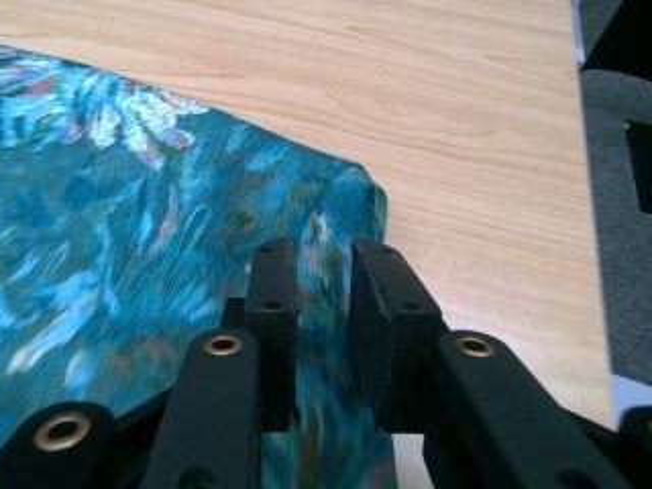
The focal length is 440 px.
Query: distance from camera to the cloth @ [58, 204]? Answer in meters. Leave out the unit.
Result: 0.152
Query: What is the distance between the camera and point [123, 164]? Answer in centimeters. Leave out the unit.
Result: 16.5
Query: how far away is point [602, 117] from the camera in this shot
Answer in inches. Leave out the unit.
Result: 49.0
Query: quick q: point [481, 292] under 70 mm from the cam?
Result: No.
